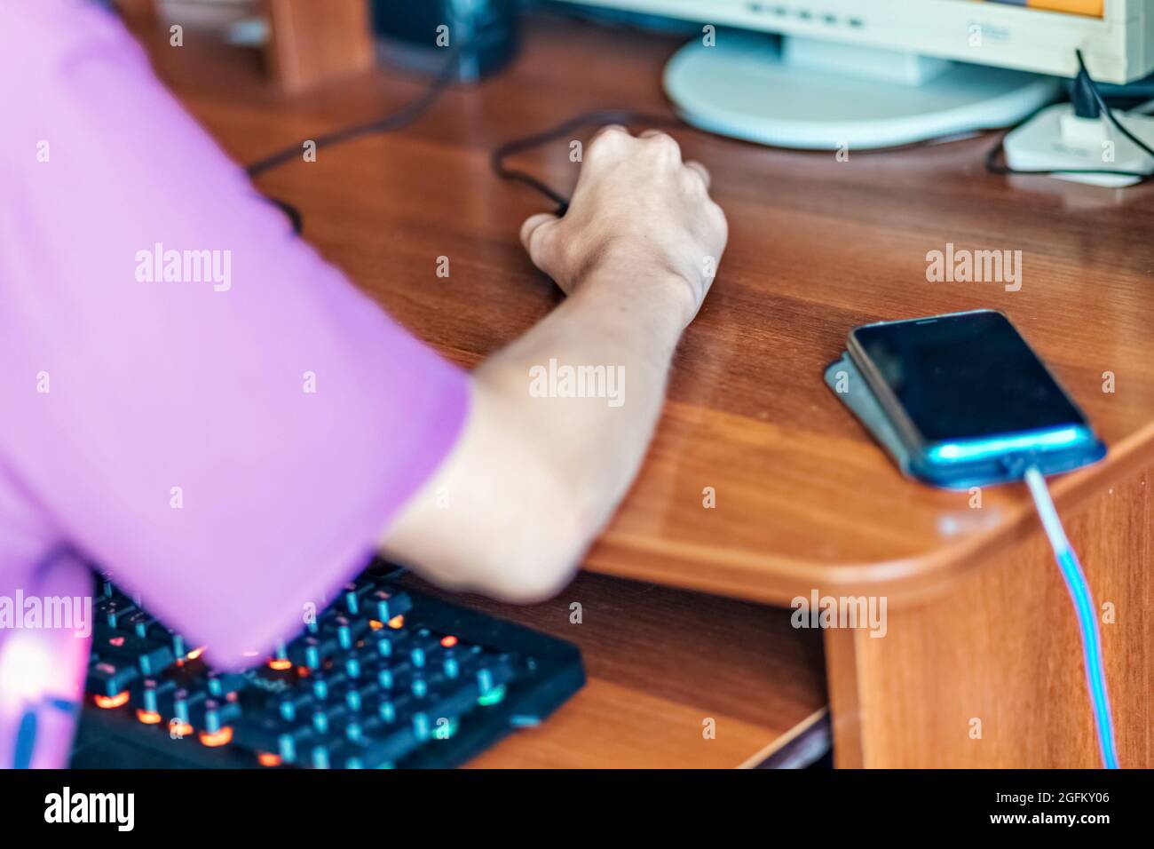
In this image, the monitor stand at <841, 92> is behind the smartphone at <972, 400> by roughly 50.5 cm.
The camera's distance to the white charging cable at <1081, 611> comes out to 114.8 cm.
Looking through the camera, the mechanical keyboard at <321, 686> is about 121.5 cm away.
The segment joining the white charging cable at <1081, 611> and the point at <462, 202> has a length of 59.6 cm.
